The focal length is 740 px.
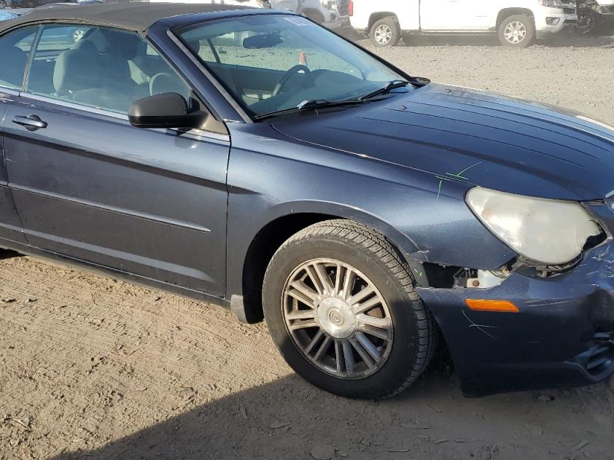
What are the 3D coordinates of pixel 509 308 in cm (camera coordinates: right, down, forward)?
(75, 29, 284)

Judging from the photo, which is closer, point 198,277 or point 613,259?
point 613,259

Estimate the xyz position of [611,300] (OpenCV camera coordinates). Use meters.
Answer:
(1.13, 0.26, 2.85)

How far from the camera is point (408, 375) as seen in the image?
3088 mm

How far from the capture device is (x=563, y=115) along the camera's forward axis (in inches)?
155

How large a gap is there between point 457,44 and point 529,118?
54.7ft

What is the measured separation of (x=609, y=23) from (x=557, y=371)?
66.9ft

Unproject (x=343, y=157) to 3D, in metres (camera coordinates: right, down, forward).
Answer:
(0.15, -0.30, 3.13)

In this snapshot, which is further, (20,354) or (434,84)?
(434,84)

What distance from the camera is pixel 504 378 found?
299 cm

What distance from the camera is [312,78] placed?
399 centimetres

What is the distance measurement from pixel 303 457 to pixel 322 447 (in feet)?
0.32

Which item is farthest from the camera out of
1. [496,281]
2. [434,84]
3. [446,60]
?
[446,60]

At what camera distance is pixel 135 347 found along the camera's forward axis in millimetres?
3754

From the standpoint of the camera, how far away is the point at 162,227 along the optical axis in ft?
11.7

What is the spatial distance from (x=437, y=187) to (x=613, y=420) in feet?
3.97

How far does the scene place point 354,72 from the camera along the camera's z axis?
167 inches

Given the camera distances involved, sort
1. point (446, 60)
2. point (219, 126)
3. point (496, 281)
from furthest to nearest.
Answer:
point (446, 60), point (219, 126), point (496, 281)

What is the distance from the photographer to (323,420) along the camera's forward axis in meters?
3.15

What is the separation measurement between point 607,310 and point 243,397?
5.05ft

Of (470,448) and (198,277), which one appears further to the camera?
(198,277)

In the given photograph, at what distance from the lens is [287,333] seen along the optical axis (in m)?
3.34

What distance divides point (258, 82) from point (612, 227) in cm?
183
